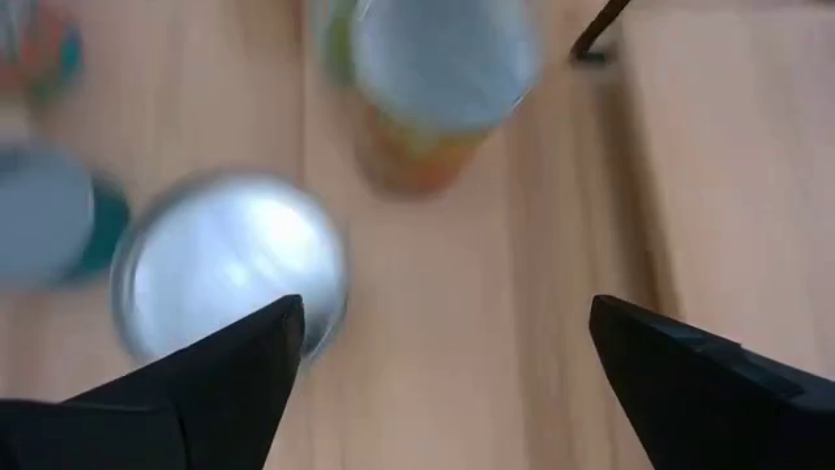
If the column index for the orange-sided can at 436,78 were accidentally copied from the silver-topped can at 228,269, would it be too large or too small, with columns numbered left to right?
too small
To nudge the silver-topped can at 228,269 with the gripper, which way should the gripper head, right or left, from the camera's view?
left
